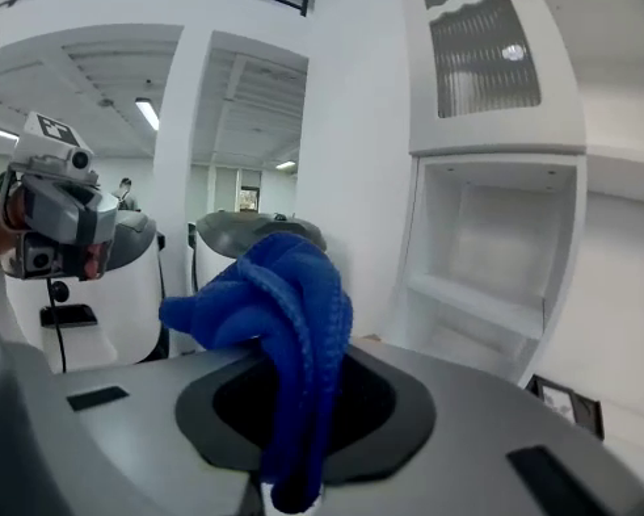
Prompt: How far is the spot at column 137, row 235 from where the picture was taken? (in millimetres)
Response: ~436 mm

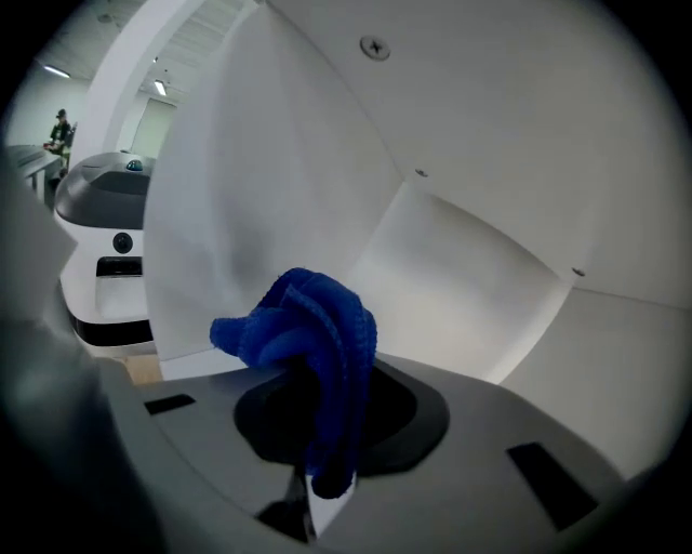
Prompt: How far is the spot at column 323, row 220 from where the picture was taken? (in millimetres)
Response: ~139 mm

